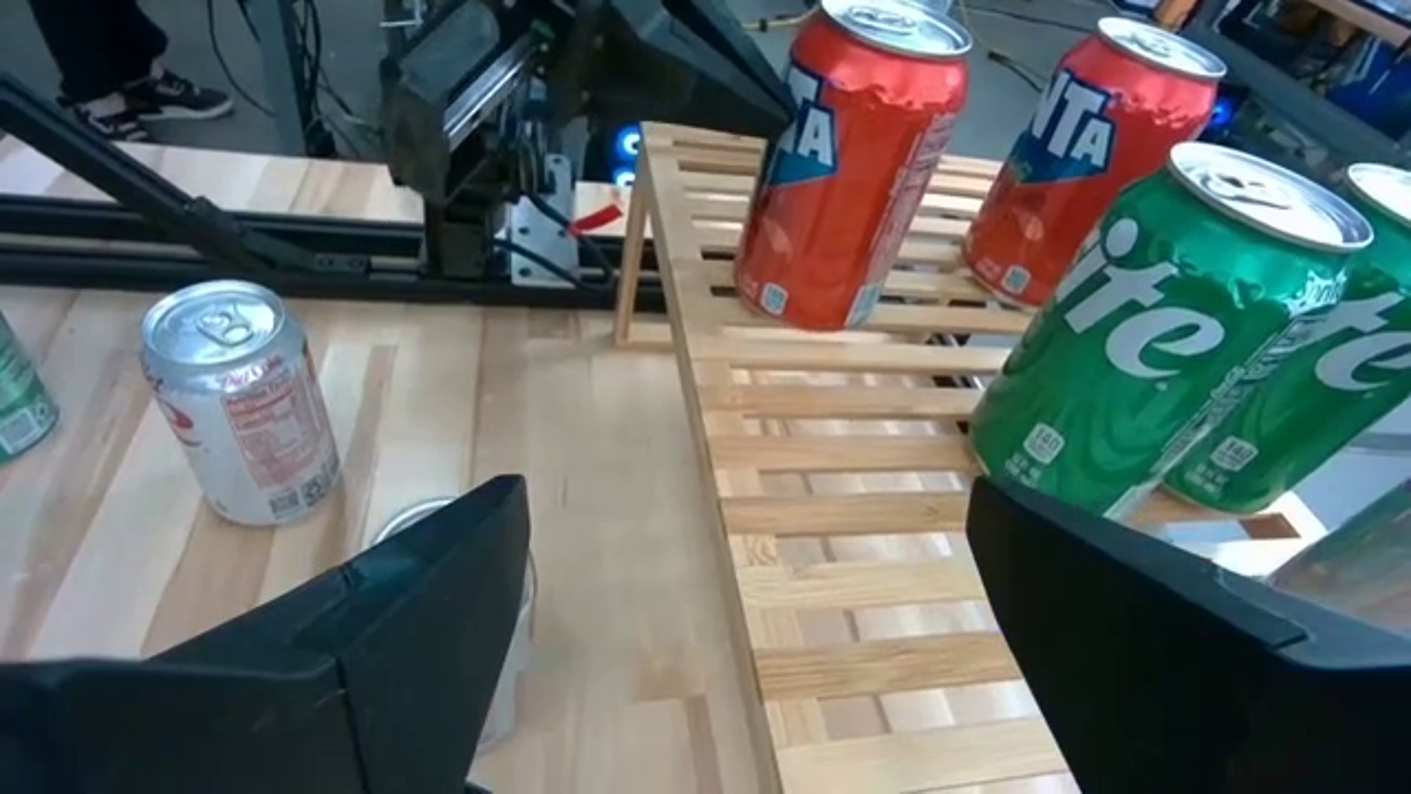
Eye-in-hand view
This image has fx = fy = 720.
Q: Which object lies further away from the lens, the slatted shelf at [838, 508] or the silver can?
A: The silver can.
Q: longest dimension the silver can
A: 129 millimeters.
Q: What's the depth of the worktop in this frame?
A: 426 millimeters.
